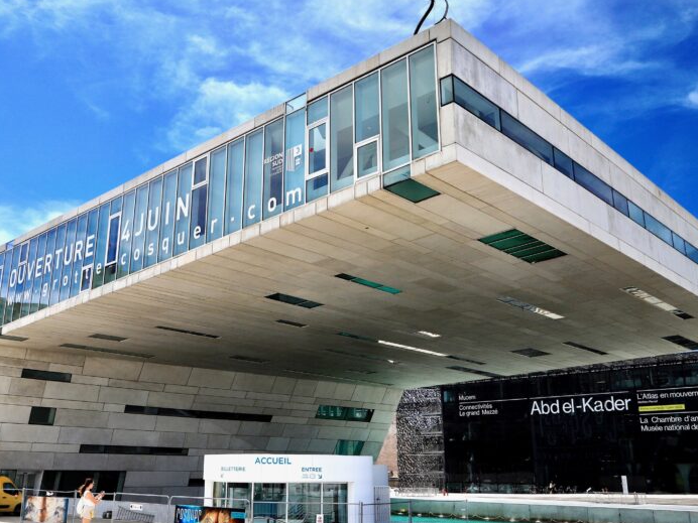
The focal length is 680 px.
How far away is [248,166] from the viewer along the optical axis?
21760mm

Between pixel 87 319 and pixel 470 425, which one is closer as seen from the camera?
pixel 87 319

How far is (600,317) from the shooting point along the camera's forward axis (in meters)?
30.5

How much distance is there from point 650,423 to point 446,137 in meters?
50.9

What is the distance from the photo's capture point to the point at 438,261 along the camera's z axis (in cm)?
2250

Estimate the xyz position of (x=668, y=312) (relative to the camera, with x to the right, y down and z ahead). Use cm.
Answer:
(1352, 218, 2983)

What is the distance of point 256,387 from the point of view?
154 feet

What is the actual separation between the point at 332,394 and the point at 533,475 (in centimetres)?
2354

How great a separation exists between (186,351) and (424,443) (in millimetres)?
41125

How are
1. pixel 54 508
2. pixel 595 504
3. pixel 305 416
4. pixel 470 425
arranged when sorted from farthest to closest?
pixel 470 425 > pixel 305 416 > pixel 595 504 > pixel 54 508

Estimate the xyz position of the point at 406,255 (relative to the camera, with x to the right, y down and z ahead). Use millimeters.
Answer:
(1837, -195, 21881)

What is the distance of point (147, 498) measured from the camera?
42215 millimetres

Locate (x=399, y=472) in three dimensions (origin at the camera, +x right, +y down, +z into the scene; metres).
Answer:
(5.52, 23.09, 74.91)

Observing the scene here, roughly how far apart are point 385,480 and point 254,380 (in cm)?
2257

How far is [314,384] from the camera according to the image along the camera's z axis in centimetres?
5027

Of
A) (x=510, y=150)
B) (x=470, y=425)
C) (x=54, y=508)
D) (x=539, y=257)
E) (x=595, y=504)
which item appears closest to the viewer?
(x=510, y=150)

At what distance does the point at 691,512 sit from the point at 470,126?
968 inches

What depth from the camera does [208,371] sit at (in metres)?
43.7

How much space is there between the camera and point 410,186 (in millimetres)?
17174

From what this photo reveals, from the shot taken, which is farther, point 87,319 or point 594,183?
point 87,319

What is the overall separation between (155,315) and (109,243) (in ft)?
13.0

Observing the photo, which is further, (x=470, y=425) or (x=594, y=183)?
(x=470, y=425)

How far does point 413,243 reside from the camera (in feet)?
68.1
